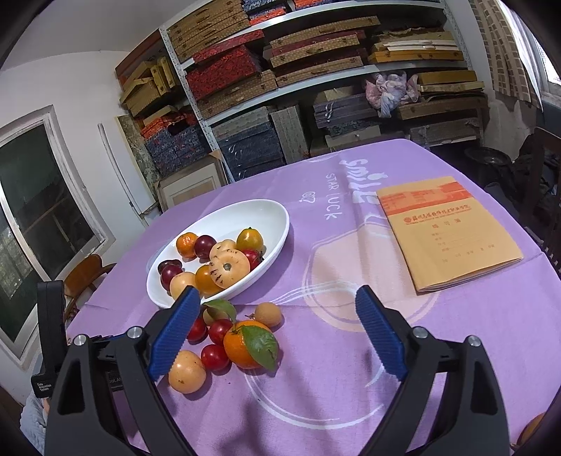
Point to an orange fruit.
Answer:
(531, 426)

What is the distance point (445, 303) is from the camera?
14.4cm

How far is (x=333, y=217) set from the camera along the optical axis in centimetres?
33.0

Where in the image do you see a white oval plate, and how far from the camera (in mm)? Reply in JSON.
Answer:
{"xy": [277, 218], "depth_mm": 341}

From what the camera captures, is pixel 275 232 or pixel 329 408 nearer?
pixel 329 408

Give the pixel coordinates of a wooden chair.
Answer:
(84, 277)

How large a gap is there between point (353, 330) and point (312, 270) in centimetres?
9.7

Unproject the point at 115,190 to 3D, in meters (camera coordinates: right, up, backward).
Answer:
(-1.165, 0.290, -1.222)

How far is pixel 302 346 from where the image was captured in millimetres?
175

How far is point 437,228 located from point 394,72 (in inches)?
50.41

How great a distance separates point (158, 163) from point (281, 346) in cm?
180.2

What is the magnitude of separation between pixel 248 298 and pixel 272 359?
0.100m

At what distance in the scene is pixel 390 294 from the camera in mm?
181

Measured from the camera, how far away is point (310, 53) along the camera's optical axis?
0.889 meters

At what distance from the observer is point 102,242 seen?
1.150 meters

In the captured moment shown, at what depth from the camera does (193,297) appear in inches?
4.02

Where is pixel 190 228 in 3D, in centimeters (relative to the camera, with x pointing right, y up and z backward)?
(-17.8, 0.6, -42.1)

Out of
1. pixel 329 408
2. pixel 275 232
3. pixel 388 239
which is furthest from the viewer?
pixel 275 232

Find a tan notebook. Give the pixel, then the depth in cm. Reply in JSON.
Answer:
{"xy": [452, 232], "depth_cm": 19.4}

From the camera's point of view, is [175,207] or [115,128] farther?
[115,128]

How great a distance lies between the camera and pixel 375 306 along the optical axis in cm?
8.8
